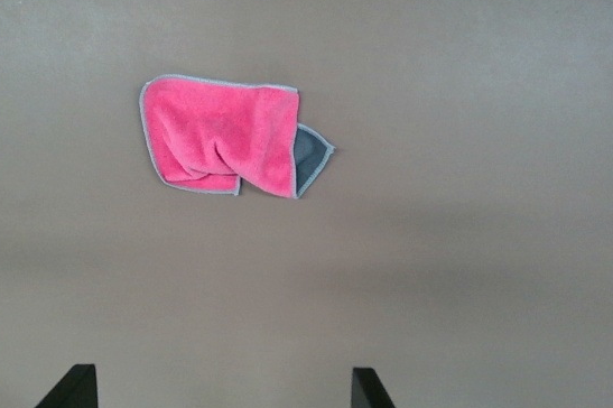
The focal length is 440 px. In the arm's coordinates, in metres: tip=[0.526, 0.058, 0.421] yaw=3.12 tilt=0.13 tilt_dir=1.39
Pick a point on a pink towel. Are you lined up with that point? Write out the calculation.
Pink towel: pixel (215, 135)
Going straight down, the gripper lands at: (252, 185)
Error right in the picture ≈ -0.044 m
Error up in the picture ≈ 0.068 m
Picture right, in the arm's axes = (cos(yaw), sin(yaw)) = (cos(3.12), sin(3.12)) = (-1.000, 0.022)
Picture up, in the arm's axes = (-sin(yaw), cos(yaw)) = (-0.022, -1.000)
Move = error right · picture right + error up · picture up = -0.044 · (-1.000, 0.022) + 0.068 · (-0.022, -1.000) = (0.043, -0.069) m
Target = tip + move = (0.526, 0.058) + (0.043, -0.069) = (0.569, -0.011) m
Distance to move = √(0.043² + (-0.069)²) = 0.081 m
Lined up (within 0.02 m)? 0.081 ≥ 0.02, so no
